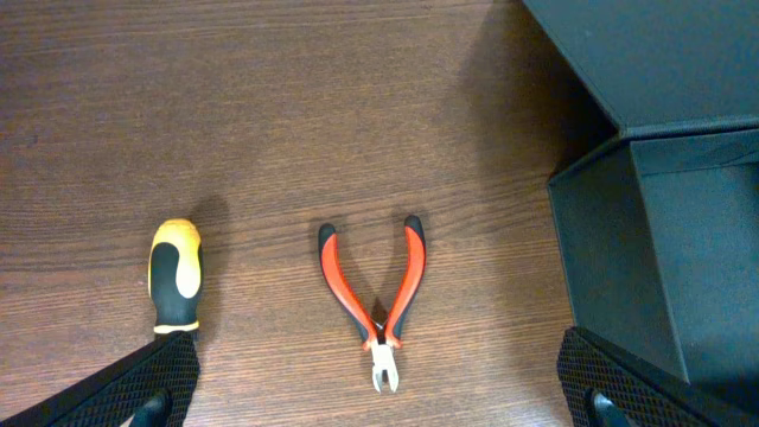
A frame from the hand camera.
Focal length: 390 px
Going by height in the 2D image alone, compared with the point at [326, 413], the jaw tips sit higher.
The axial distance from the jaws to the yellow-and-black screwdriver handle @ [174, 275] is 11.1 centimetres.
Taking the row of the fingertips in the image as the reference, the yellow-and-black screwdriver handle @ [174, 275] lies above it.
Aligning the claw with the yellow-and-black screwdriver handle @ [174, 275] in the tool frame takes 11.8 centimetres left and 5.7 centimetres down.
